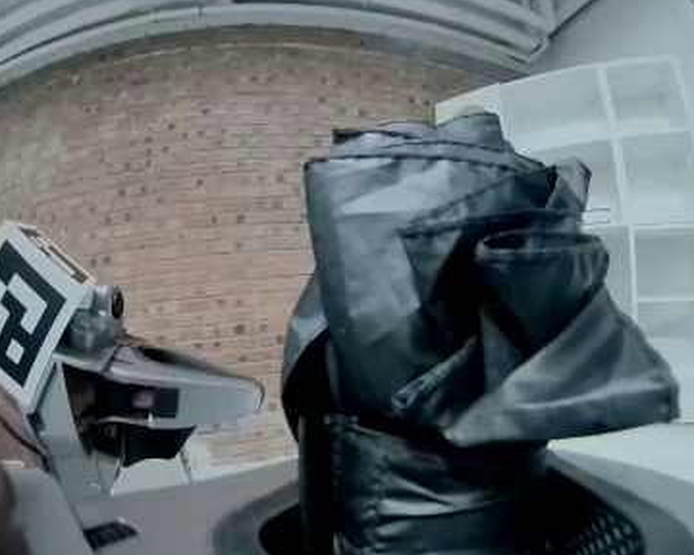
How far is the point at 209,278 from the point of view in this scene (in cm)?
131.5

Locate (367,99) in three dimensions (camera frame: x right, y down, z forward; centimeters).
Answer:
(5.3, -90.5, 142.1)

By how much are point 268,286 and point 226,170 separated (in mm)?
552

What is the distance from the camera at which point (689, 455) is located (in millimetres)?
263

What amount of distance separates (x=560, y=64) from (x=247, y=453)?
2.62m

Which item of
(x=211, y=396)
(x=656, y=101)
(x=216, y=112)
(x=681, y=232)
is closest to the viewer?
(x=211, y=396)

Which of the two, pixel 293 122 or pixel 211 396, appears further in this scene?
pixel 293 122

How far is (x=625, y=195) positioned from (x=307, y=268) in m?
1.27

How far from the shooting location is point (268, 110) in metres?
1.38

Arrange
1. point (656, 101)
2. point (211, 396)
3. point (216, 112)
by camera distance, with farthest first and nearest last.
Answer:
point (216, 112) → point (656, 101) → point (211, 396)

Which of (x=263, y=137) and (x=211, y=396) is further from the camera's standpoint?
(x=263, y=137)

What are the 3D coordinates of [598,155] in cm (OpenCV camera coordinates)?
(88.4, -50.5, 78.6)

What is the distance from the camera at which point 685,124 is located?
0.48 metres

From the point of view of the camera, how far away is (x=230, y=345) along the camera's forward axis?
1.30m

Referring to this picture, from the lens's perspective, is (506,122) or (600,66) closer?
(600,66)

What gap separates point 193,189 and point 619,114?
1823mm

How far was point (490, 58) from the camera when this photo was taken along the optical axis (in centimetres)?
148.8

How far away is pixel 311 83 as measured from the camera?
1402 mm

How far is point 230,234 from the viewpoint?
4.373 ft

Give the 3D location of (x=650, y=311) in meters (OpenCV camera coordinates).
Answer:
(1.174, 0.106, 0.733)

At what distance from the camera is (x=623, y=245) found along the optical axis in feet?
2.31

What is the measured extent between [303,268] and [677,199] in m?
1.57

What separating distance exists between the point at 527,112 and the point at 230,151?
1.33 metres
